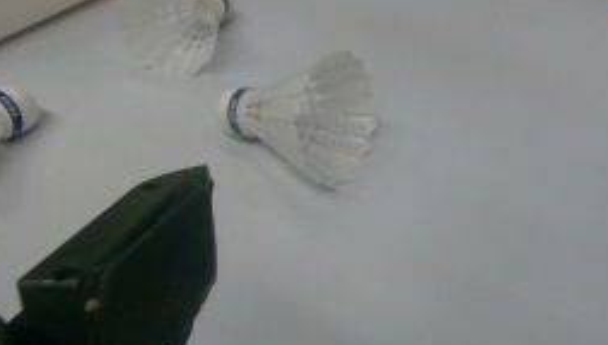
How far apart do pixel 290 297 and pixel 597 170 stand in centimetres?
16.7

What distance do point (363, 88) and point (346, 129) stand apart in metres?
0.023

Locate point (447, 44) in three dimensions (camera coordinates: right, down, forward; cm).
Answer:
(9.8, -8.7, 34.5)

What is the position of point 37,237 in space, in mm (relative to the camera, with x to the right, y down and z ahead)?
(-118, 29, 257)

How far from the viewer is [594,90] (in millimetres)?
297

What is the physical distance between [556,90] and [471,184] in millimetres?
100

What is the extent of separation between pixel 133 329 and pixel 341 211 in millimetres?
183

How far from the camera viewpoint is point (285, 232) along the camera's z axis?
9.62 inches

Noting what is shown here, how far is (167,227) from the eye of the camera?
7.9 cm

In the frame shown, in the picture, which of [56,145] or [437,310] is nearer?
[437,310]

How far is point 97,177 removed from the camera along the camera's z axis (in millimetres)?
283

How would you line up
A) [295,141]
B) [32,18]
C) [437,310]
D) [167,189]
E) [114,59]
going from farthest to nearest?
[32,18], [114,59], [295,141], [437,310], [167,189]

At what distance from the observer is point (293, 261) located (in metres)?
0.232

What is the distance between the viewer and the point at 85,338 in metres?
0.065

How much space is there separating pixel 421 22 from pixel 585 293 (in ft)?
0.755

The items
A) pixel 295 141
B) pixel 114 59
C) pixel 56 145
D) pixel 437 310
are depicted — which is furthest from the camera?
pixel 114 59

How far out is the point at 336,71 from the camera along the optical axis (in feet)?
0.811

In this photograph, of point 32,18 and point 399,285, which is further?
point 32,18

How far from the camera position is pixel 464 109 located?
0.295 metres

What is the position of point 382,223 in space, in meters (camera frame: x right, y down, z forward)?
(0.037, 0.024, 0.242)

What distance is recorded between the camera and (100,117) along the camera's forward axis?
0.319 m

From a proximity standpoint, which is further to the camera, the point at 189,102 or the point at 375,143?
the point at 189,102

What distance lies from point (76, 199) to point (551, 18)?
32.7cm
